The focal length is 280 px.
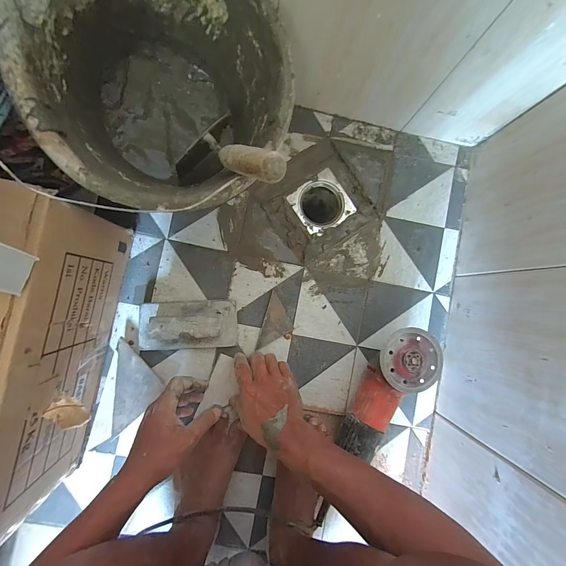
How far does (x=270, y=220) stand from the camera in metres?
0.512

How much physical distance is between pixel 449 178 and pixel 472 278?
198 millimetres

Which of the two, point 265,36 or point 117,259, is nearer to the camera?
point 265,36

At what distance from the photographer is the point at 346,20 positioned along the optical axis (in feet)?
1.169

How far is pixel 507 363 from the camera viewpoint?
1.278 ft

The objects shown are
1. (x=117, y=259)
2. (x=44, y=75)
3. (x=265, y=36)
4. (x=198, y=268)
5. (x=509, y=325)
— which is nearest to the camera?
(x=44, y=75)

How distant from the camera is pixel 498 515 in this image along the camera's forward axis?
1.176ft

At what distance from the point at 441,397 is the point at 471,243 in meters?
0.279

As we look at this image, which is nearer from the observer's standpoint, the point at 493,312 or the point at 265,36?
the point at 265,36

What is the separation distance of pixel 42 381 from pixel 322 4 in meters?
0.555

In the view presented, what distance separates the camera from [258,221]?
513 millimetres

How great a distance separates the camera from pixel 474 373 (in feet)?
1.448

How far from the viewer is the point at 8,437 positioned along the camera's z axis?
0.932 ft

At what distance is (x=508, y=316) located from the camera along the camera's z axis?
1.325ft

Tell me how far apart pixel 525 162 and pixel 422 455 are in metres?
0.512

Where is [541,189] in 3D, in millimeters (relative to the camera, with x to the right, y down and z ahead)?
(360, -130, 393)

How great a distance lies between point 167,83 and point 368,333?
548 mm

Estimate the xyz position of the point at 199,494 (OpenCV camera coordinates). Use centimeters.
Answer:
(-12.8, 32.4, 43.1)

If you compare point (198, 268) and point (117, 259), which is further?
point (198, 268)

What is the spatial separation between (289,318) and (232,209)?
22.1 centimetres

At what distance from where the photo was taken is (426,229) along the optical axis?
0.533m

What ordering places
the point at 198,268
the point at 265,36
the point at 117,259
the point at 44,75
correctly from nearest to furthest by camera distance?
the point at 44,75 → the point at 265,36 → the point at 117,259 → the point at 198,268

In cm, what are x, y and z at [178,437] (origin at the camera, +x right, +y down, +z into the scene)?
(-13.7, 20.3, 37.1)
